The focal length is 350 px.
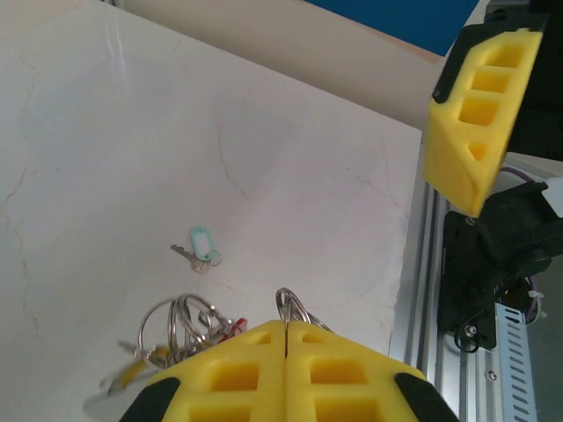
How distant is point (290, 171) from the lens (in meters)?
0.52

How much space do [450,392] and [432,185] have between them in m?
0.35

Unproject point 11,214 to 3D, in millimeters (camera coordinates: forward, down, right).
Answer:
(385, 5, -304)

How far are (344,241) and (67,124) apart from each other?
0.42 metres

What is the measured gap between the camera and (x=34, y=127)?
46.4 centimetres

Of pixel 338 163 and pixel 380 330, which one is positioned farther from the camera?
pixel 338 163

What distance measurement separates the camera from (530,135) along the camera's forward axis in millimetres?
155

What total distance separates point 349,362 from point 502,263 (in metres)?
0.38

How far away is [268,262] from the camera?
422mm

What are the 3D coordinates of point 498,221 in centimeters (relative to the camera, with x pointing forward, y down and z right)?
(37.5, 1.2, 23.6)

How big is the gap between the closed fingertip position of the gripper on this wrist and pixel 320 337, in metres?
0.02

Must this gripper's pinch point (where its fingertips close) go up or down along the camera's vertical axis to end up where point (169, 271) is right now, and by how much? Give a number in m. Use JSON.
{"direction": "down", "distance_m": 0.033}

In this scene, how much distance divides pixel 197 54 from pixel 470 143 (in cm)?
63.9

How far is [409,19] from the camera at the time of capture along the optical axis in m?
0.56

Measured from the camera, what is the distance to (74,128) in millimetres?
478

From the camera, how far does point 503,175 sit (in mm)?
624

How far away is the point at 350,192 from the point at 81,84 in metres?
0.45

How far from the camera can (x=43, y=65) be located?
1.766ft

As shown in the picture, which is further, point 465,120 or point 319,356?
point 465,120

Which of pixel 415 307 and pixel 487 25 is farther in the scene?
pixel 415 307

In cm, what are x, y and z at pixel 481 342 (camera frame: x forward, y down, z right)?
(41.0, 15.8, 23.9)

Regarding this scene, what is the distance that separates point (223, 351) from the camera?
0.07 metres

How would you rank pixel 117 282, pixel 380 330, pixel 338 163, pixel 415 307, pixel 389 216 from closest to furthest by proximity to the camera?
pixel 117 282, pixel 380 330, pixel 415 307, pixel 389 216, pixel 338 163

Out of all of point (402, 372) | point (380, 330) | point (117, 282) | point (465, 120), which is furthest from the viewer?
point (380, 330)

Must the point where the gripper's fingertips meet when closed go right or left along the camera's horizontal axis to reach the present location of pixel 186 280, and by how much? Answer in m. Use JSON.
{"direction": "left", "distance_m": 0.108}

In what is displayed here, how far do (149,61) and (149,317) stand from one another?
1.502ft

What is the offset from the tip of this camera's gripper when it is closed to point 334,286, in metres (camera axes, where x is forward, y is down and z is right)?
(0.328, 0.057, 0.063)
